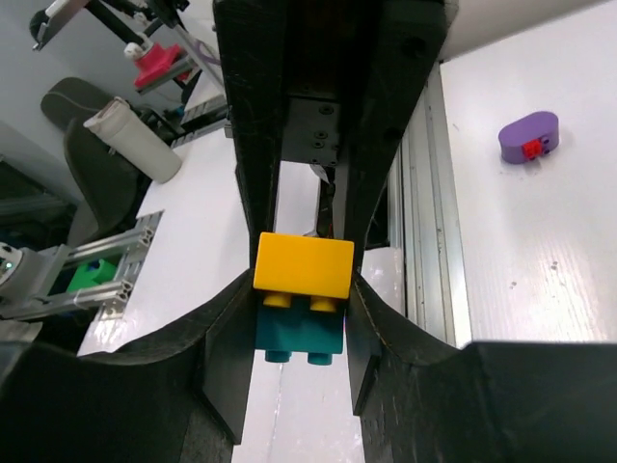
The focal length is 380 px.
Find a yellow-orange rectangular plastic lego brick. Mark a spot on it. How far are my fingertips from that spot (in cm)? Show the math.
Where the fingertips would meet: pixel (302, 277), depth ≈ 14.9 cm
Yellow-orange rectangular plastic lego brick: pixel (307, 265), depth ≈ 12.4 cm
Forward = object depth - fingertip depth = 12.4 - 14.9 = -2.5 cm
Right of the fingertips ≈ 0.3 cm
Down from the fingertips ≈ -0.7 cm
Distance = √(forward² + right² + down²) = √((-2.5)² + 0.3² + (-0.7)²) = 2.6 cm
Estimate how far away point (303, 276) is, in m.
0.123
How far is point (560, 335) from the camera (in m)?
0.330
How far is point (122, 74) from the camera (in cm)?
255.0
